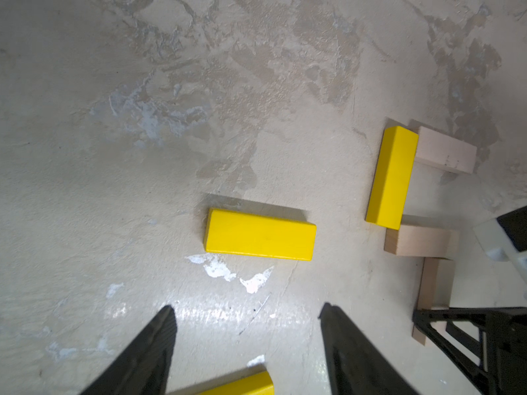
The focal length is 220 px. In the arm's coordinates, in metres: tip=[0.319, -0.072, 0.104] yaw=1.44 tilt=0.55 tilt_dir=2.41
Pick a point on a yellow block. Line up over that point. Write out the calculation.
Yellow block: at (240, 233)
Spot straight below the gripper: (219, 256)
Error right in the image: about 0.014 m
Error up in the image: about 0.020 m
Image right, in the arm's axes = (cos(yaw), sin(yaw)) = (cos(1.44), sin(1.44)) = (0.130, 0.991)
Image up, in the arm's axes = (-sin(yaw), cos(yaw)) = (-0.991, 0.130)
Move = error right * image right + error up * image up = 0.014 * (0.130, 0.991) + 0.020 * (-0.991, 0.130) = (-0.018, 0.016) m
Target = tip + move = (0.319, -0.072) + (-0.018, 0.016) = (0.301, -0.056) m
Length of the move = sqrt((-0.018)^2 + 0.016^2) = 0.024 m
Lined up before moving (within 0.02 m)? 0.024 >= 0.02, so no
